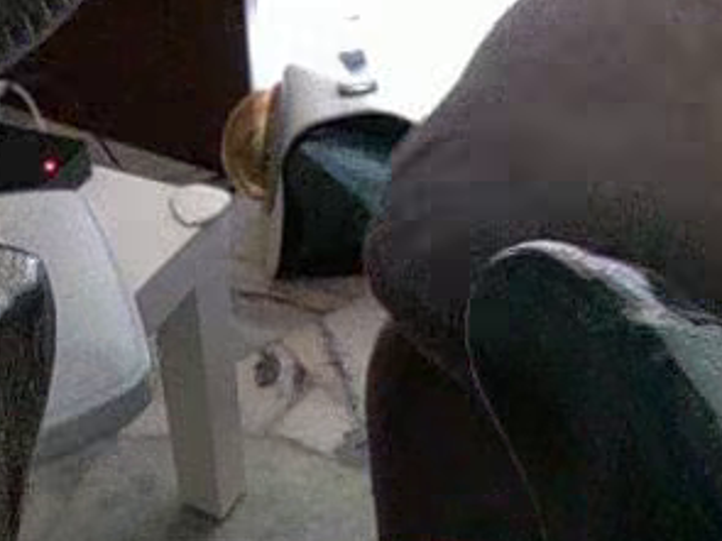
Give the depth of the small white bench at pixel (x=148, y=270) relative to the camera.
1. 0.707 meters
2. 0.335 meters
1.
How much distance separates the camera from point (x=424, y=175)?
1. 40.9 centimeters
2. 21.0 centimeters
1.
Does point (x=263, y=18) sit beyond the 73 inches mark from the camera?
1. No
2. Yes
1.
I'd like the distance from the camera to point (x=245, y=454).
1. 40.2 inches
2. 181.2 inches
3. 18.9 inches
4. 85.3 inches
1.
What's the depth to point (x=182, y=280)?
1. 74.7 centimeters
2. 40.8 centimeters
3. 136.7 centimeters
1.
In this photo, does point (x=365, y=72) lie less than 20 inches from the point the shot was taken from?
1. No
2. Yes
1.
